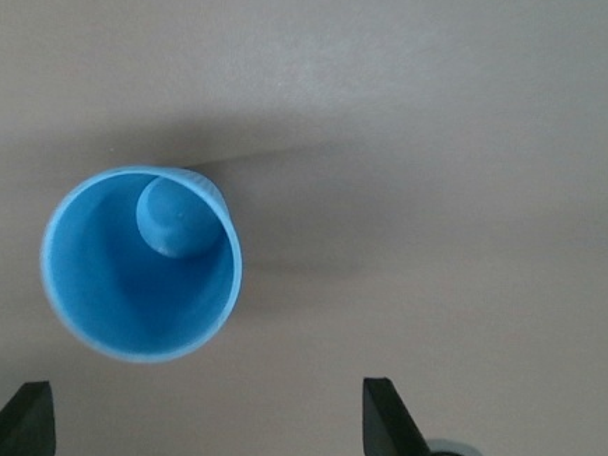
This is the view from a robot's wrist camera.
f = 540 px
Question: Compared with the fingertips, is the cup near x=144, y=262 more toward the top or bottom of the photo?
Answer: The cup near x=144, y=262 is nearer the top of the photo than the fingertips.

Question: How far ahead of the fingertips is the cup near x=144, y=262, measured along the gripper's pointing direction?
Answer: Roughly 0.158 m.

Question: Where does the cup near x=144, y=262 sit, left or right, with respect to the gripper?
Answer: Going by the photo, left.

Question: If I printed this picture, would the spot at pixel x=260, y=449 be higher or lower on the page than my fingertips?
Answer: In the picture, the spot at pixel x=260, y=449 appears lower than the fingertips.

